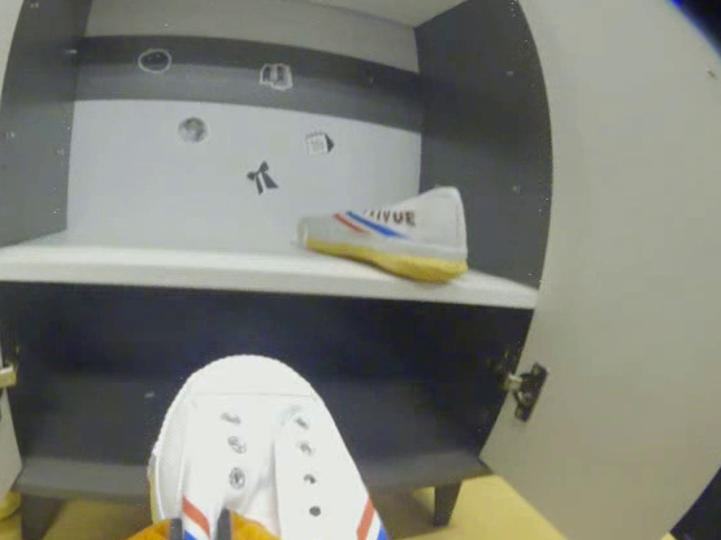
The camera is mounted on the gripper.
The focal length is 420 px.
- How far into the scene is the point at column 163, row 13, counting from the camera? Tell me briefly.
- Maybe 24.7 cm.
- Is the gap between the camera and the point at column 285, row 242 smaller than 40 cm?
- yes
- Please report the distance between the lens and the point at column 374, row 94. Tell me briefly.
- 33.7 cm from the camera.
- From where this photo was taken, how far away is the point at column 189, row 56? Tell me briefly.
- Depth: 26.5 cm.
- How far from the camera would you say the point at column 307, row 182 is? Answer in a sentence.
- The camera is 32.4 cm from the point at column 307, row 182.
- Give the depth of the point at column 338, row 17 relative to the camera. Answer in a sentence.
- The camera is 30.8 cm from the point at column 338, row 17.
